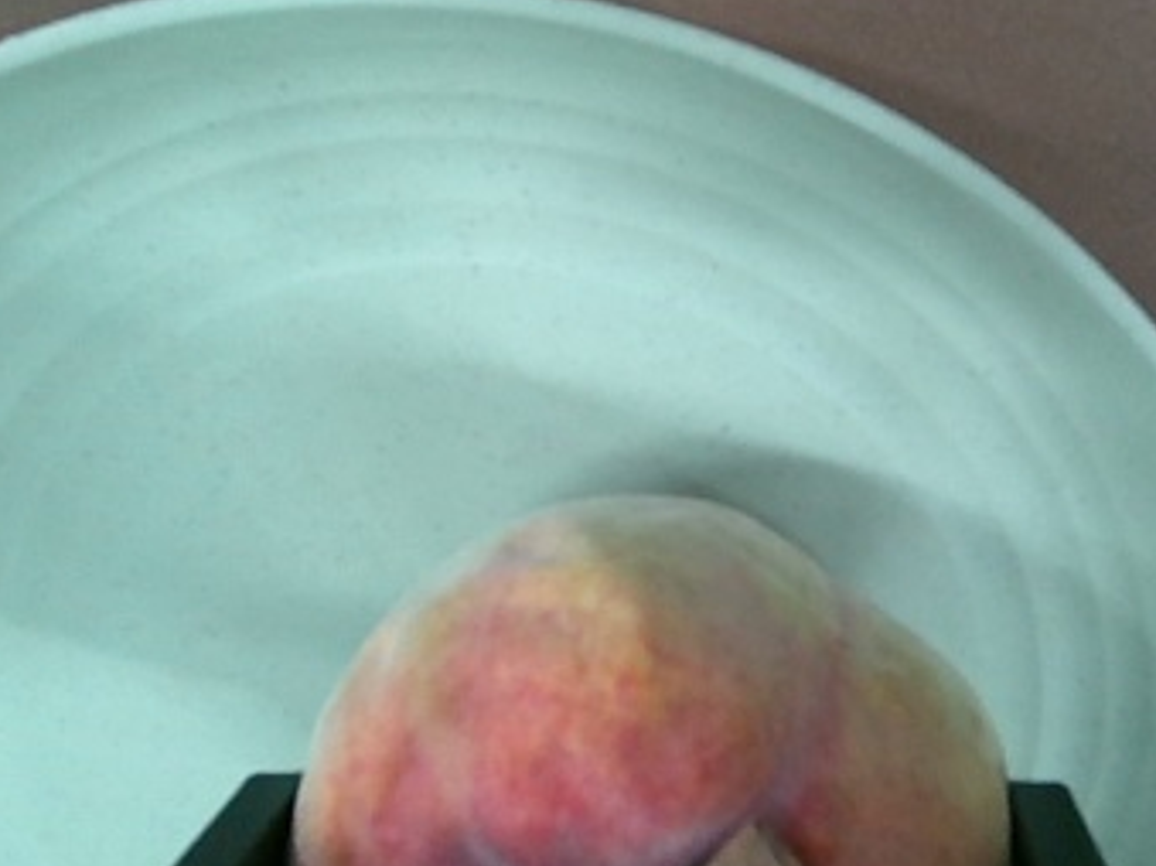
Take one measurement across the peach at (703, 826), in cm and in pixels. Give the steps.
Actual size ≈ 7.2 cm
Edges: (294, 826), (1004, 826)
Size in pixels = 1004 - 294 = 710 px
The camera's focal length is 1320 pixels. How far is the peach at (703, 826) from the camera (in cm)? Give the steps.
Depth = focal length · actual size / size in pixels = 1320 · 7.2 / 710 = 13.4 cm
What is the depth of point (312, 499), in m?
0.179
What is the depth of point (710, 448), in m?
0.175
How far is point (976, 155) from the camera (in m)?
0.166
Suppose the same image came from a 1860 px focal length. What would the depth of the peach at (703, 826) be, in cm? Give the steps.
Depth = focal length · actual size / size in pixels = 1860 · 7.2 / 710 = 18.9 cm
